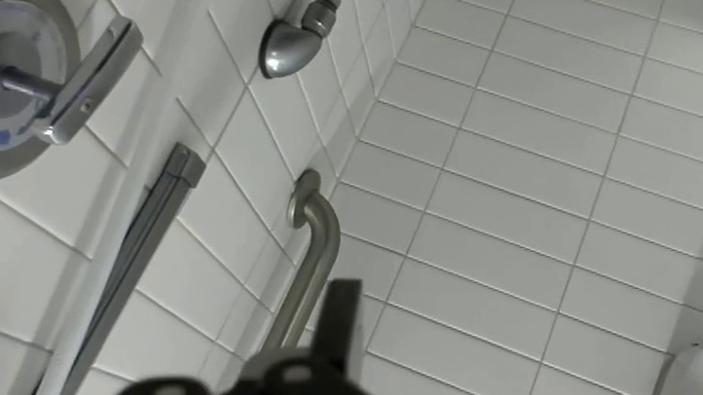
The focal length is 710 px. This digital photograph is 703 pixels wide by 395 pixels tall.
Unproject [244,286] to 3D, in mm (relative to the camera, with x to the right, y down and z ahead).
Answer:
(-127, 108, 874)

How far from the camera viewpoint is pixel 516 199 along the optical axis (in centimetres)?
102.0

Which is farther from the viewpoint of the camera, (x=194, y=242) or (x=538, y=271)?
(x=538, y=271)

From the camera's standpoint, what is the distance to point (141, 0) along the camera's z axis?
1.750 feet

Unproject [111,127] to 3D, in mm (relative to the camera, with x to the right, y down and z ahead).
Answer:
(-172, -50, 542)

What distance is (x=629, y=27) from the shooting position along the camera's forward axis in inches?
44.61

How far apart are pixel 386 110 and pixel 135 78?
629mm

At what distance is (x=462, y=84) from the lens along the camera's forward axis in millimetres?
1139

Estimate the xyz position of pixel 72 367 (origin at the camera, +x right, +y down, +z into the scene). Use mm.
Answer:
(-207, 128, 554)

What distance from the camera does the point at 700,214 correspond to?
0.955 m

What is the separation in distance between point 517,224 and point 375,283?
8.65 inches

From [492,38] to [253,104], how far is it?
1.841 feet

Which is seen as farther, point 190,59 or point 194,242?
point 194,242

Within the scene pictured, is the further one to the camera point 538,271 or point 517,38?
point 517,38

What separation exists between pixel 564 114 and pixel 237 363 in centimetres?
60.2

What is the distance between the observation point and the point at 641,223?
965 mm

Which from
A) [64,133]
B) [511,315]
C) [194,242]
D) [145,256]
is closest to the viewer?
[64,133]

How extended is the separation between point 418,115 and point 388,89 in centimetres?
7.1

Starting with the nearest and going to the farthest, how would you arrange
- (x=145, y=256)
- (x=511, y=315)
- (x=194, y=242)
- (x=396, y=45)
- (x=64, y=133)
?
(x=64, y=133) < (x=145, y=256) < (x=194, y=242) < (x=511, y=315) < (x=396, y=45)

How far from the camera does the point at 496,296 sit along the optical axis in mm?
953

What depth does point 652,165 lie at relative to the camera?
1.005 metres

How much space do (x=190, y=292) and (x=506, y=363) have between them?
0.414 meters

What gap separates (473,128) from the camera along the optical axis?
1094 mm
